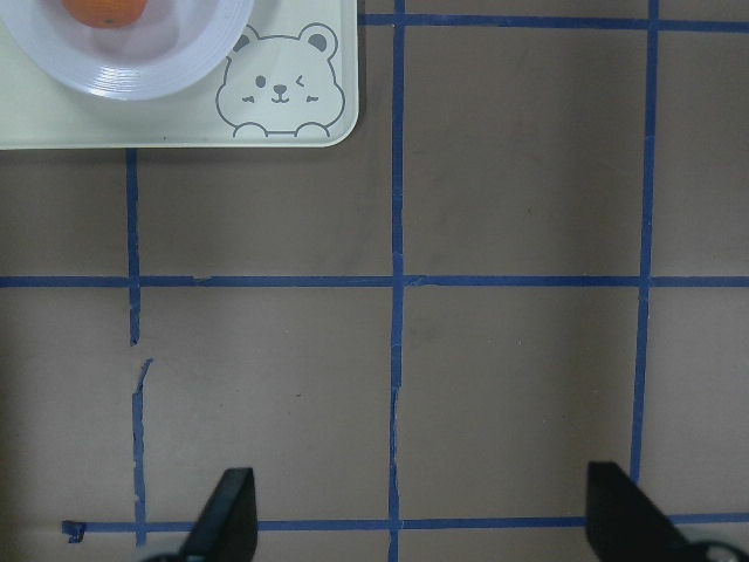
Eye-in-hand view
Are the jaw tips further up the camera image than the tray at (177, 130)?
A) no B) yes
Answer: A)
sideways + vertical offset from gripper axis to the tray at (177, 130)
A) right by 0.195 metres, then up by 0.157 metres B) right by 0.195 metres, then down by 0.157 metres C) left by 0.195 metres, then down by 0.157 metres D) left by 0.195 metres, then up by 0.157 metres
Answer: D)
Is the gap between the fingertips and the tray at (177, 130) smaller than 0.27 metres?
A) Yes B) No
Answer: B)
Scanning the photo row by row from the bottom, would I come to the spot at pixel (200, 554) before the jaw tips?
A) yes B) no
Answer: A)
